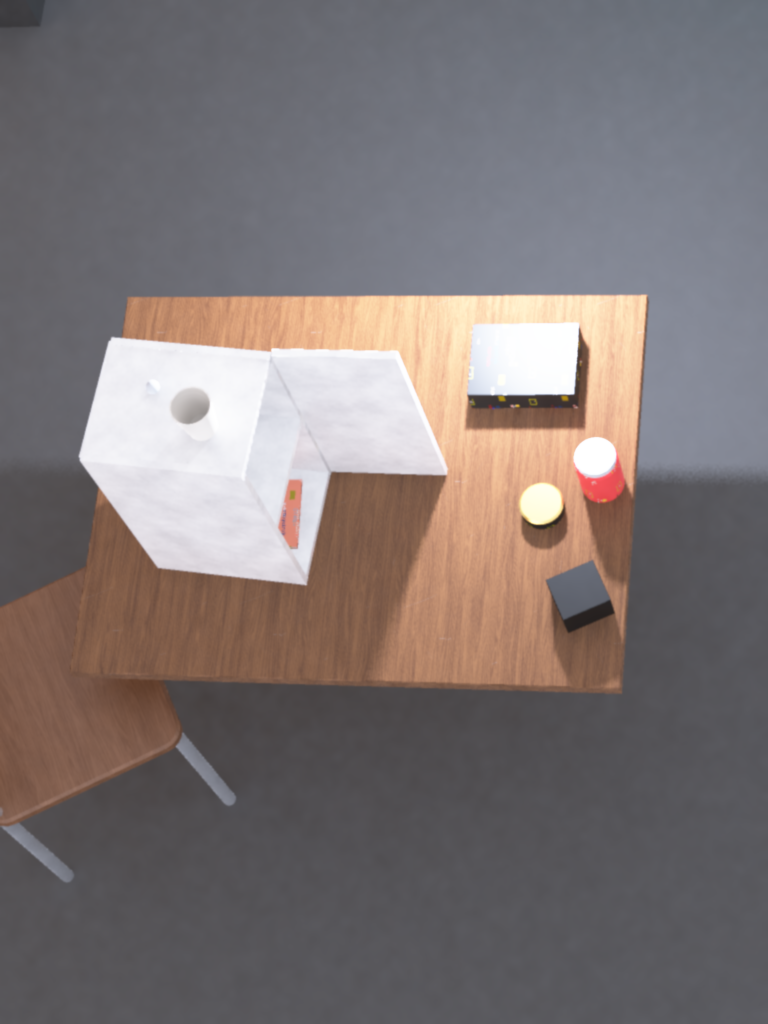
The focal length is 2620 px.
The spot at pixel <622, 438> is at a depth of 5.0 m.
The actual distance between the cup seen at <194, 412> and the can seen at <542, 506> is close to 0.7 m.
The camera sees the cup seen at <194, 412> at a depth of 4.6 m.
From the jar seen at <599, 470> to the spot at pixel <560, 575> it is 0.2 m.
Along the camera's viewing axis, the spot at pixel <560, 575> is 4.9 m out.
The actual distance between the spot at pixel <429, 409> and the box seen at <580, 596> is close to 0.5 m.
The spot at pixel <448, 822> and the spot at pixel <162, 492> sit about 1.1 m from each other.
As the crow flies, the spot at pixel <137, 746> to the spot at pixel <274, 574> is 0.5 m.
